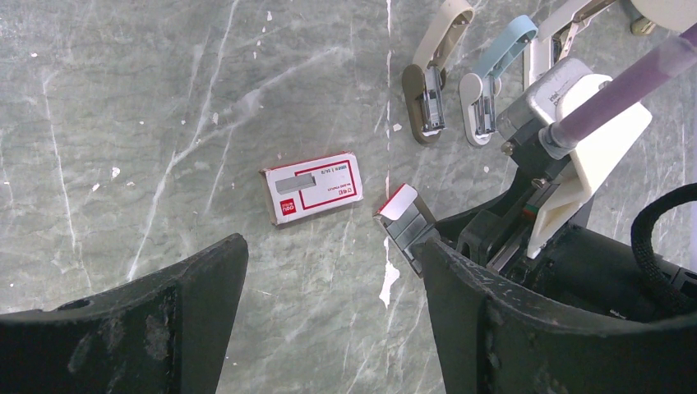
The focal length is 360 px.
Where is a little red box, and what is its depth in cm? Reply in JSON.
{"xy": [316, 185], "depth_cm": 25.0}
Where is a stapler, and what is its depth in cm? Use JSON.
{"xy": [424, 73], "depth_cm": 28.2}
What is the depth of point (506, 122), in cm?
15.1
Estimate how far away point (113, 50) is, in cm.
20.5
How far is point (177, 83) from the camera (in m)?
0.221
